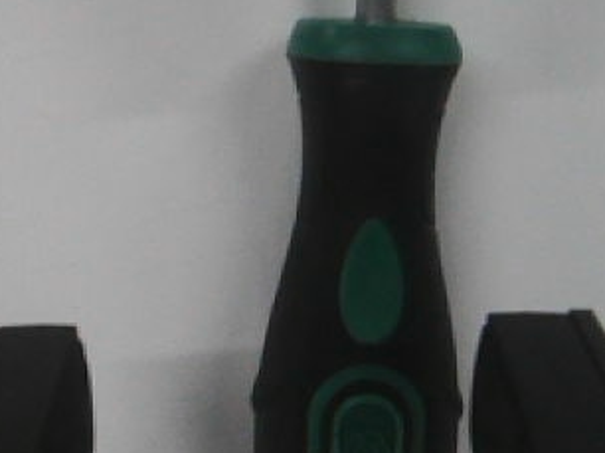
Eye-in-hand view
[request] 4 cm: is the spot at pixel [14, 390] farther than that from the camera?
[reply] Yep.
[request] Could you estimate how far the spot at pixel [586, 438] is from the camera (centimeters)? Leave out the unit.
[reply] 9
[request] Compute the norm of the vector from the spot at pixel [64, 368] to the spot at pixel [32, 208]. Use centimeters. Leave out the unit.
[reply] 7
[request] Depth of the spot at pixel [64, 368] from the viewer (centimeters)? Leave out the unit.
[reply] 10
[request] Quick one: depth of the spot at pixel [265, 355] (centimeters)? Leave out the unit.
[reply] 15
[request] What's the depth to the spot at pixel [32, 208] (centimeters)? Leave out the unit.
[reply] 16
